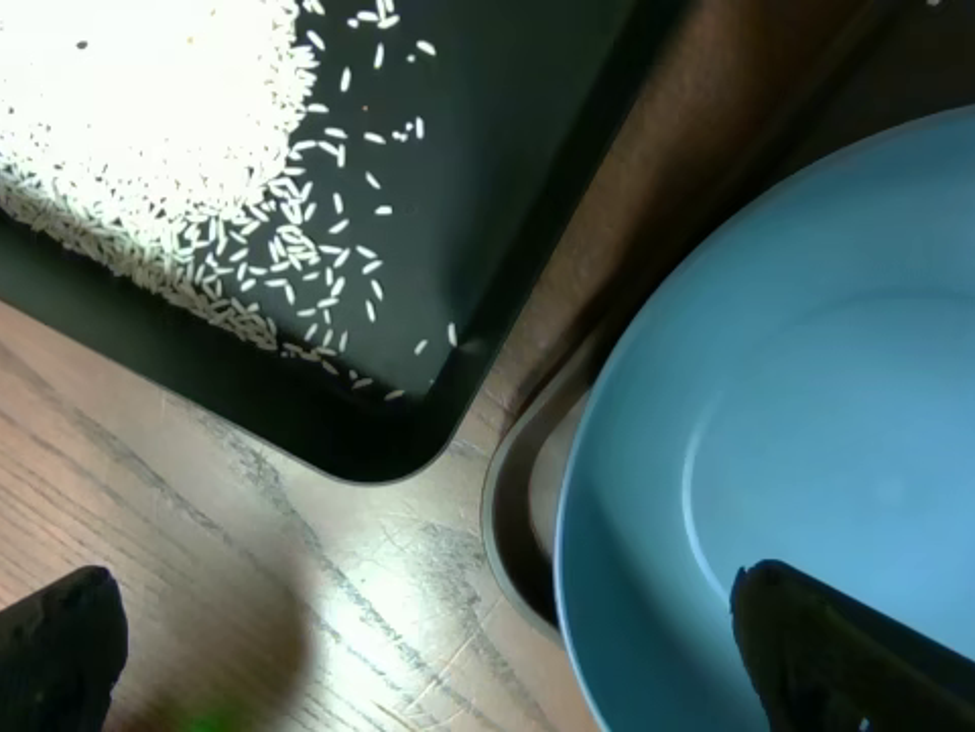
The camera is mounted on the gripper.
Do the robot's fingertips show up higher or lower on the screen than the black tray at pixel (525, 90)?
lower
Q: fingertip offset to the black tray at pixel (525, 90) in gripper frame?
right by 1.1 inches, then up by 2.4 inches, then forward by 5.1 inches
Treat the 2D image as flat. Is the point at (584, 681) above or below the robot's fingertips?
below
